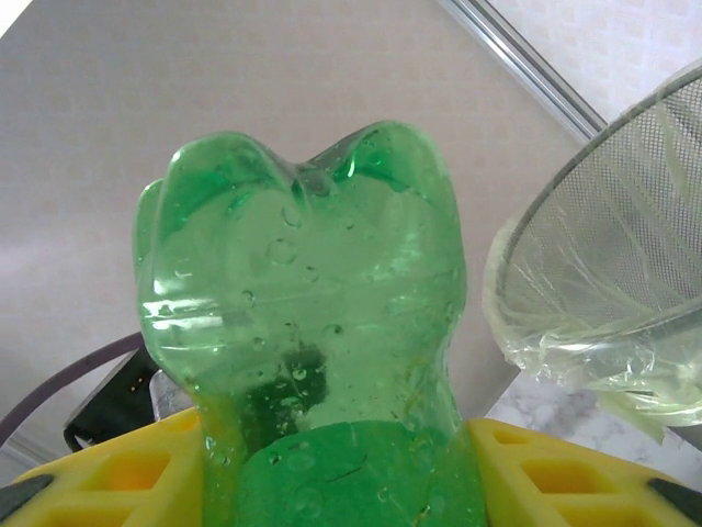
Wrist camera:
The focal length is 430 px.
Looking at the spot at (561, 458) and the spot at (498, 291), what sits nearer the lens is the spot at (561, 458).
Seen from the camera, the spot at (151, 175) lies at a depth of 65 centimeters.
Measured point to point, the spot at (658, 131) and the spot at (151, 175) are 64 centimeters apart.
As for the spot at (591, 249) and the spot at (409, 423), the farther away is the spot at (591, 249).
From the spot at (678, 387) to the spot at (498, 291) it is 15 centimeters.
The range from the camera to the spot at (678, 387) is 23 centimeters.
